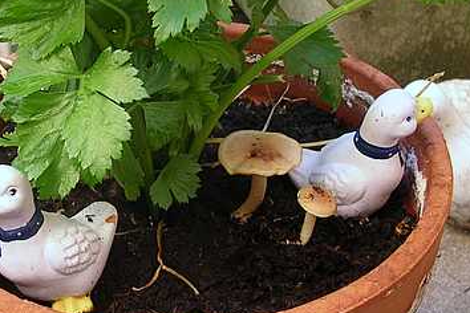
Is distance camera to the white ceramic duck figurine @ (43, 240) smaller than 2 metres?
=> Yes
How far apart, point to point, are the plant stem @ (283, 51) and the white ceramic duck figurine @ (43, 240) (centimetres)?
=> Approximately 16.3 centimetres
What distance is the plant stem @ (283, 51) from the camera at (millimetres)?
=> Approximately 682 millimetres
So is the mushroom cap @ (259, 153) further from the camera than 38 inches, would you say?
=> No
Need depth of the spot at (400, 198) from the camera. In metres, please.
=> Approximately 0.767 metres
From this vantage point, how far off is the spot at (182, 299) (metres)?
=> Approximately 0.716 metres
